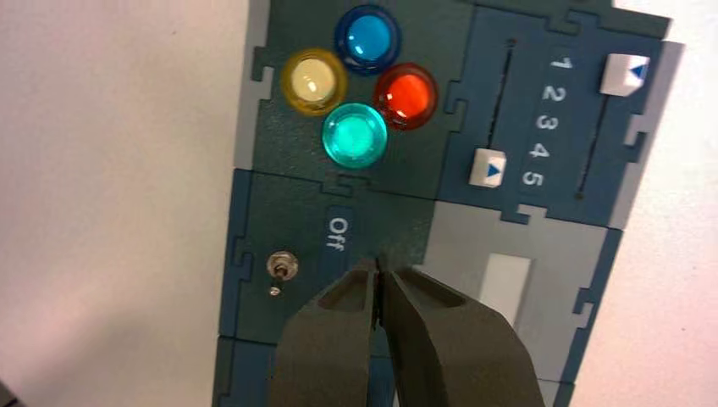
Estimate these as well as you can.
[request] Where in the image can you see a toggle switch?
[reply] <281, 266>
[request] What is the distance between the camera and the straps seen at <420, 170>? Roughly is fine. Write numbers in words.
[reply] Not found.
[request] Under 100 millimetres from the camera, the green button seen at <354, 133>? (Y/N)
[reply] N.
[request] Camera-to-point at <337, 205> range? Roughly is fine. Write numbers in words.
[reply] One hundred ninety-five millimetres.
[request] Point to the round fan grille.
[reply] Not in frame.
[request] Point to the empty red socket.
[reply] Not in frame.
